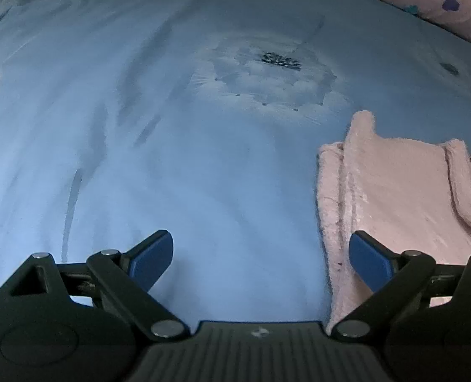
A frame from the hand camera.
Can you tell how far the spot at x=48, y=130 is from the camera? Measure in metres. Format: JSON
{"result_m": 0.241}
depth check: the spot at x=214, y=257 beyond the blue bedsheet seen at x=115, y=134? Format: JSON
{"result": false}
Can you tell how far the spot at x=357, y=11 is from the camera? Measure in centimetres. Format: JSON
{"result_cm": 50.1}
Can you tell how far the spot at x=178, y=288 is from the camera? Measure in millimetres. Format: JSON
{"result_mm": 183}
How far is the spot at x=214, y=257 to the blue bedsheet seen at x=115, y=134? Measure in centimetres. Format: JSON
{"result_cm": 13.4}
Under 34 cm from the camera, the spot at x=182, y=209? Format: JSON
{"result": true}
